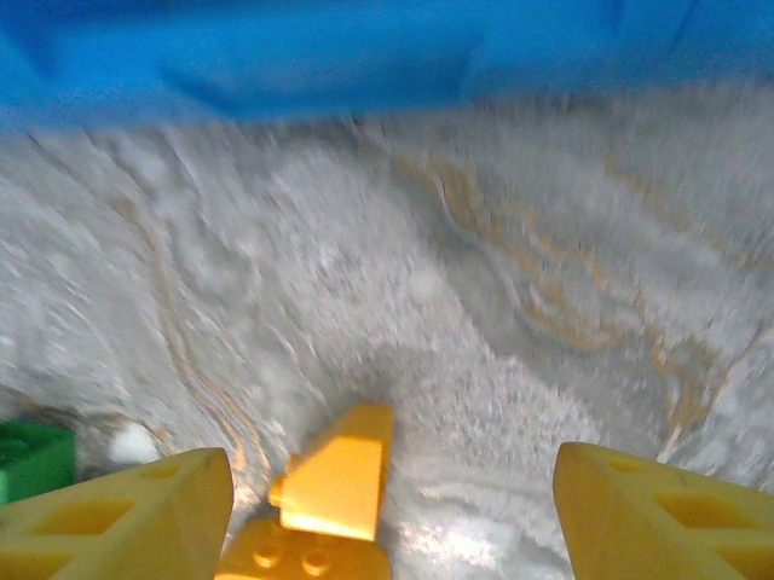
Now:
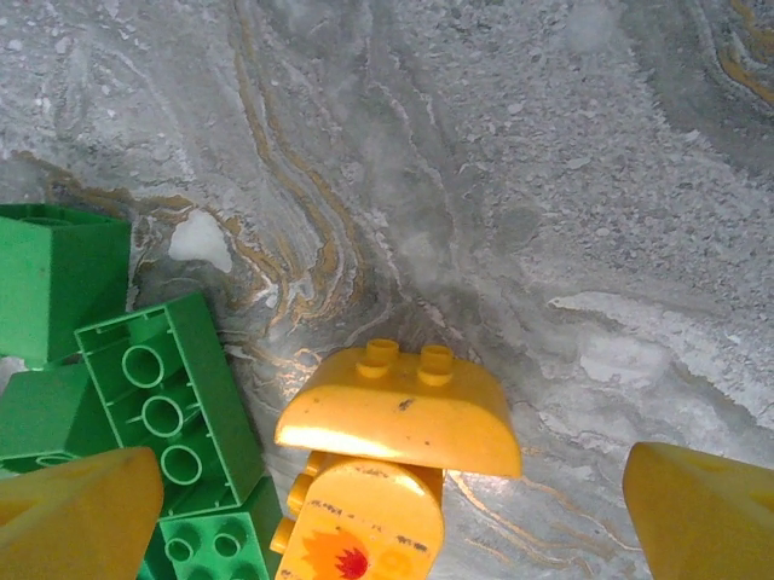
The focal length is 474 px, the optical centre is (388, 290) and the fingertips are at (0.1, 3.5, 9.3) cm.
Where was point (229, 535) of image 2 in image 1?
out of view
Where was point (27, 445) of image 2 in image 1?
out of view
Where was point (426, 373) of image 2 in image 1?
[309, 564]
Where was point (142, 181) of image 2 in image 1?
[87, 401]
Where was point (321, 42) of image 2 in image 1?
[222, 295]
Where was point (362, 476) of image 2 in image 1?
out of view
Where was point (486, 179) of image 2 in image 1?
[359, 397]
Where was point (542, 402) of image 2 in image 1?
[422, 573]
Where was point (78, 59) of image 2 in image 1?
[36, 310]
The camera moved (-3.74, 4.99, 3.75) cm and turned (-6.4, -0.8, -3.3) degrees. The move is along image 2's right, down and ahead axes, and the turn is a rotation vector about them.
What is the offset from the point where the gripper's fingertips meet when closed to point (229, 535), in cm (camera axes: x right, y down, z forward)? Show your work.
Match in image 1: out of view, so can't triangulate
Depth ≈ 14.1 cm
Right of the camera = (x − centre x) × depth ÷ focal length = (229 − 388) × 14.1 ÷ 474 = -4.7 cm
Down from the camera = (y − centre y) × depth ÷ focal length = (535 − 290) × 14.1 ÷ 474 = 7.3 cm
Offset = (right, down, depth) − fingertips = (-4.7, 7.3, 14.1) − (0.1, 3.5, 9.3) = (-4.8, 3.8, 4.8) cm
If I closed now, would that point be between the fingertips? no
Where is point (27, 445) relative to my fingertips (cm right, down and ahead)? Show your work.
Match in image 1: out of view, so can't triangulate
Depth ≈ 13.6 cm
Right of the camera ≈ -10.5 cm
Down from the camera ≈ 4.5 cm
Offset = (right, down, depth) − fingertips = (-10.5, 4.5, 13.6) − (0.1, 3.5, 9.3) = (-10.6, 1.0, 4.3) cm
If I closed now, would that point be between the fingertips? no
